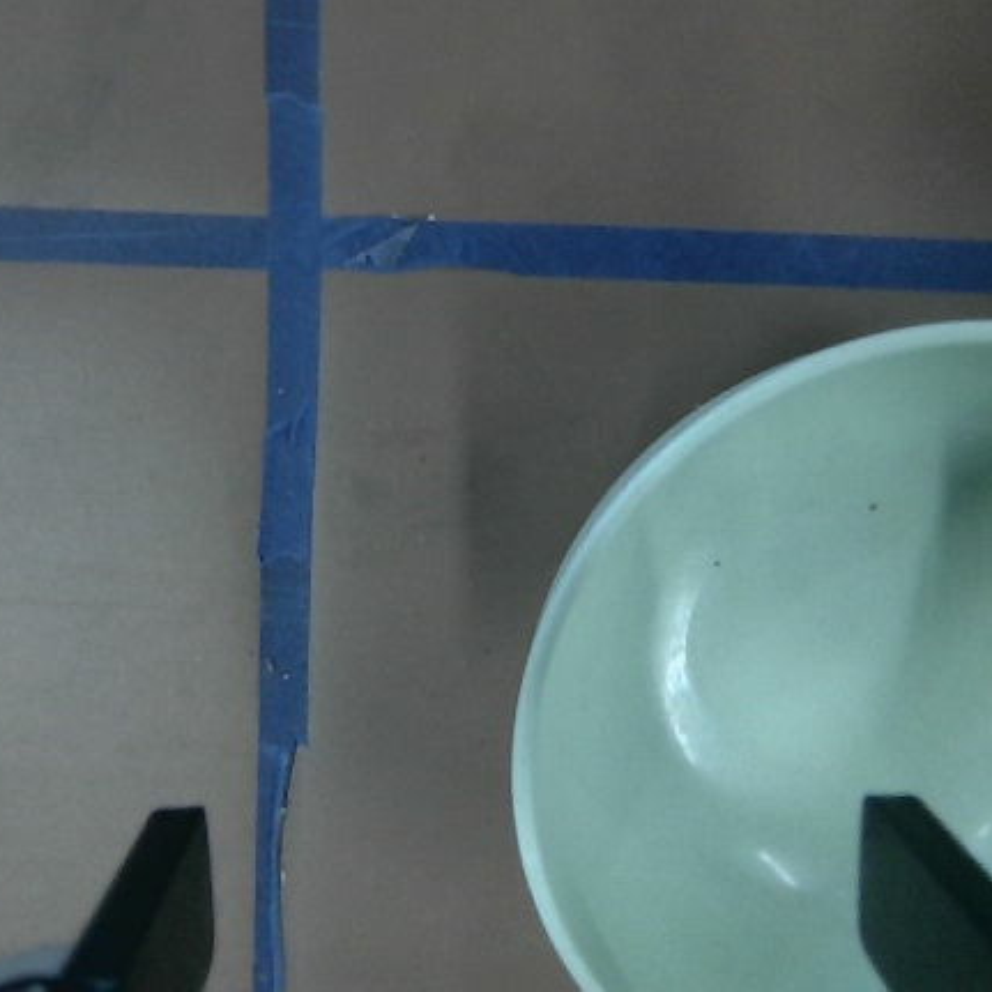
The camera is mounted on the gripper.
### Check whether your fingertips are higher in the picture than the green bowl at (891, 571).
no

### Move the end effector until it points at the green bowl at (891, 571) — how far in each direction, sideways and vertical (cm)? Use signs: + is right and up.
(+7.6, +2.5)

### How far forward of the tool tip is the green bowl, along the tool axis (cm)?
5.6

